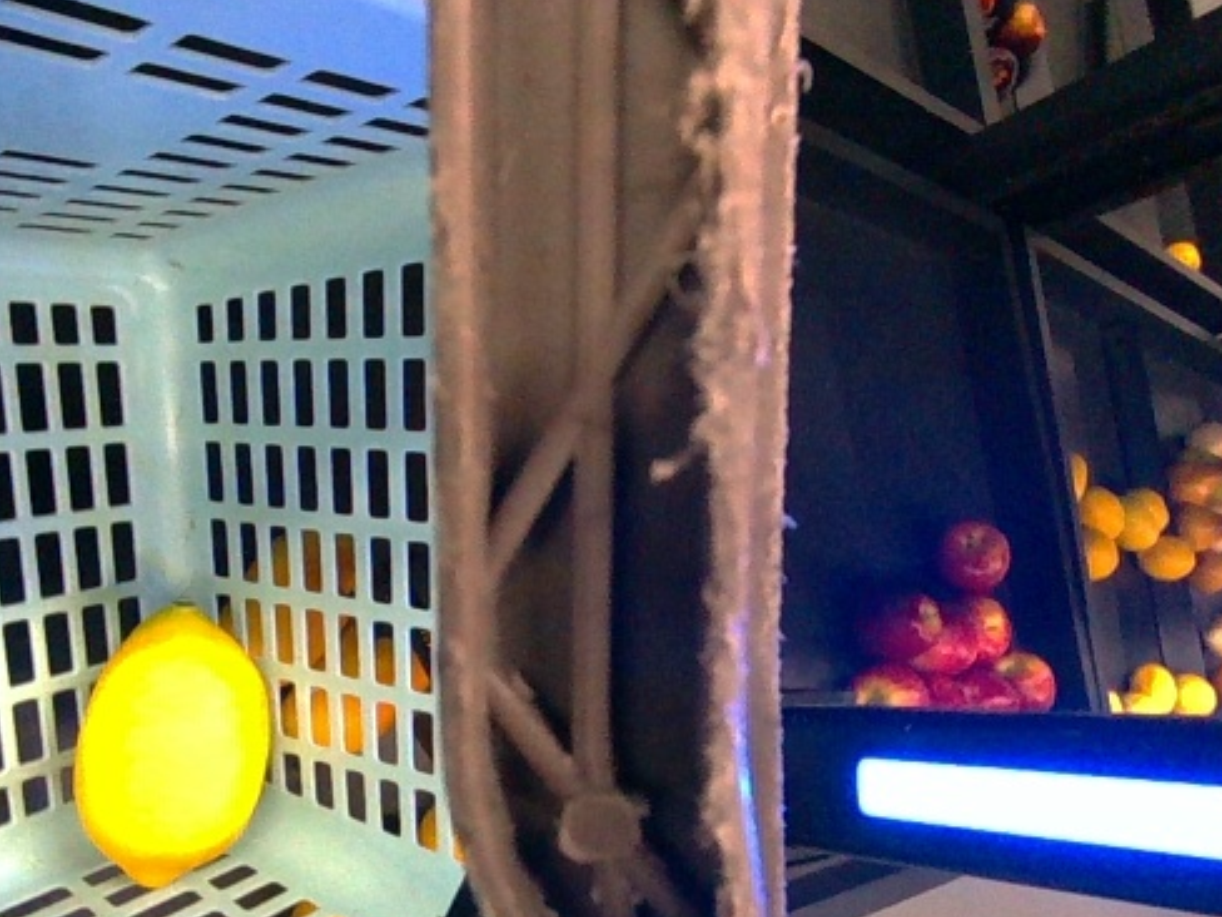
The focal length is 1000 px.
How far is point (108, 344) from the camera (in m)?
0.333
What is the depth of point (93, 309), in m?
0.328
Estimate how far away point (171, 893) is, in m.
0.325
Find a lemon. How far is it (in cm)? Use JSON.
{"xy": [171, 762], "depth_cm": 32.2}
